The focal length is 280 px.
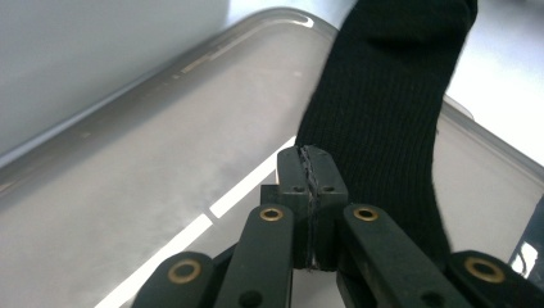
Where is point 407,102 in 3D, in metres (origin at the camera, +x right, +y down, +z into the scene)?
(0.073, -0.028, 0.151)

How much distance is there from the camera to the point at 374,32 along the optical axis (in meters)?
0.165

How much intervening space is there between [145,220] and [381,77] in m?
0.141

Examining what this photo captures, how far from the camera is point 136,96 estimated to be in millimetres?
145

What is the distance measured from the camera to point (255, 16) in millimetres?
178

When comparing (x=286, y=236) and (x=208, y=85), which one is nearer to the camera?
(x=286, y=236)

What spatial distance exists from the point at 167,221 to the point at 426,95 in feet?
0.494

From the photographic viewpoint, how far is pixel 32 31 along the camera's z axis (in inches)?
3.80

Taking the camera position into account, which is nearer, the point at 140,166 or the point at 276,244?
the point at 276,244

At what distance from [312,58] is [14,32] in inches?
5.33

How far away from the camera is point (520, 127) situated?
0.521ft

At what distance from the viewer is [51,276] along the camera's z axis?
106mm

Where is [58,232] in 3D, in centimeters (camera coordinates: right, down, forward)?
(-8.8, 3.2, 11.3)

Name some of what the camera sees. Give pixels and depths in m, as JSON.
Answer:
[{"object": "steel tray", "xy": [128, 191], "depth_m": 0.123}]

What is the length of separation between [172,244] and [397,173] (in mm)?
101

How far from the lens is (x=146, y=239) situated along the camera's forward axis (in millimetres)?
115

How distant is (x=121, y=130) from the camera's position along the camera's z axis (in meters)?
0.136

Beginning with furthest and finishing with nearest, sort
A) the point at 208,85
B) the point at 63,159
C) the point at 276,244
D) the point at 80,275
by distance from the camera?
the point at 208,85 → the point at 63,159 → the point at 80,275 → the point at 276,244
